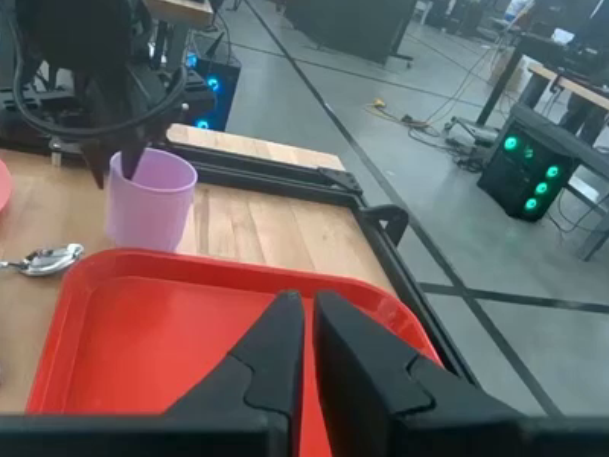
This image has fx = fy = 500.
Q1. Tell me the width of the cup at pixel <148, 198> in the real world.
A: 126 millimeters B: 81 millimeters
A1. B

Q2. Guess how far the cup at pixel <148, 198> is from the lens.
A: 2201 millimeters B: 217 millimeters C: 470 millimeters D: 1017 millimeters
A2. C

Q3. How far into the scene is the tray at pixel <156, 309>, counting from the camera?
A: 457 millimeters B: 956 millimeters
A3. A

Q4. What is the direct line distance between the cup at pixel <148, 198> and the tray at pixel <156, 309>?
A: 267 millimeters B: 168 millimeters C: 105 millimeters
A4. C

